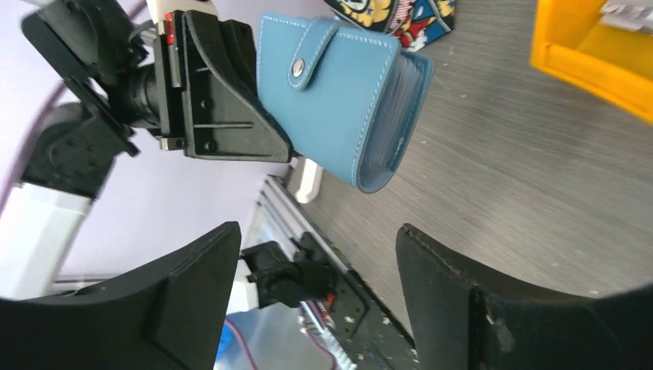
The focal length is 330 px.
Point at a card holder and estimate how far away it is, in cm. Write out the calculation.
Location: (343, 85)
Endpoints: (310, 158), (353, 27)
Span in pixels = sqrt((353 - 310)**2 + (158 - 27)**2) = 138 px
Physical span ~ 7.1 cm
Depth = focal length * physical span / span in pixels = 330 * 7.1 / 138 = 17.0 cm
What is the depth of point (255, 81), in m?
0.241
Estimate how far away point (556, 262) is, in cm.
30.2
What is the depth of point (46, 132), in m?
0.265
